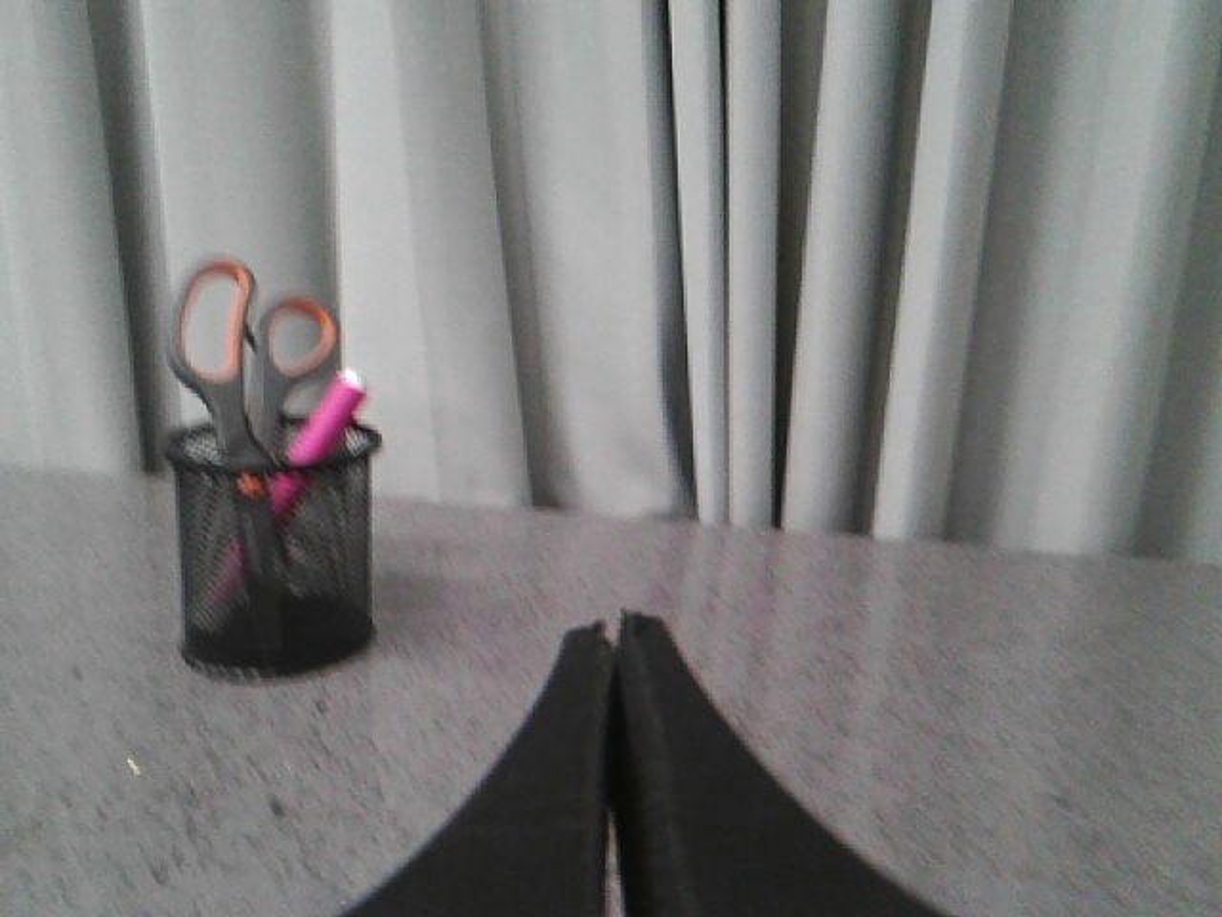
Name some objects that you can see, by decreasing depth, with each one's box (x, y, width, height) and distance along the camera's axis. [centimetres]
1. gray curtain: [0, 0, 1222, 562]; 59.4 cm
2. pink marker: [216, 369, 151, 227]; 43.4 cm
3. scissors with orange handle: [170, 260, 168, 405]; 43.2 cm
4. black mesh pen holder: [166, 424, 216, 254]; 38.8 cm

